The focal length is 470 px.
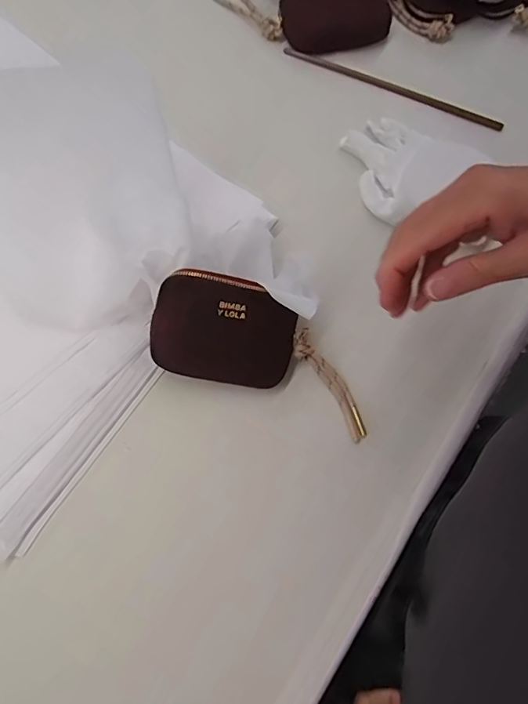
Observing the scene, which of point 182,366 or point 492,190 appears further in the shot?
point 182,366

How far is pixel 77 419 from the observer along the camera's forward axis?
37.0cm

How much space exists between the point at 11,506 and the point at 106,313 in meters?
0.160

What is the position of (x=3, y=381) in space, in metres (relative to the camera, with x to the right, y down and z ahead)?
(-0.210, 0.024, 0.378)

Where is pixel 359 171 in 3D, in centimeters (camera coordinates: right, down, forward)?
(9.8, -18.4, 47.7)

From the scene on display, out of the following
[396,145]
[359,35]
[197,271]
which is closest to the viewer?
[197,271]

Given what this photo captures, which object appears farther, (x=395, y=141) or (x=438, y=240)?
(x=395, y=141)

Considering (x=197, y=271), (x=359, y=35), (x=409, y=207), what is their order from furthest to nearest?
(x=359, y=35), (x=409, y=207), (x=197, y=271)

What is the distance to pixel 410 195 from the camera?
0.445 meters

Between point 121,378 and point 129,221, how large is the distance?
0.409ft

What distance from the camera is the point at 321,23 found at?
52.9 centimetres

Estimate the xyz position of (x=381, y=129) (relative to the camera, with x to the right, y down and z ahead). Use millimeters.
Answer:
(121, -230, 485)

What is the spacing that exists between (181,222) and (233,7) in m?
0.372

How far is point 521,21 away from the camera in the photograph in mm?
546

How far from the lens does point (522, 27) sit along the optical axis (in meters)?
0.549

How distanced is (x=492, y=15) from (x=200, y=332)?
54.4 centimetres

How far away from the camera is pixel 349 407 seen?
390 millimetres

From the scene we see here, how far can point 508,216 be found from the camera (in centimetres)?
25.5

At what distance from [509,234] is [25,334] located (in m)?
0.360

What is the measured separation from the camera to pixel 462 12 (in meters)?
0.561

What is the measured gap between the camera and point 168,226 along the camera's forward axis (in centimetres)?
33.8

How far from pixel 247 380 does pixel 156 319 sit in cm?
8.8

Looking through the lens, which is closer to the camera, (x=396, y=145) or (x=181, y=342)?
(x=181, y=342)
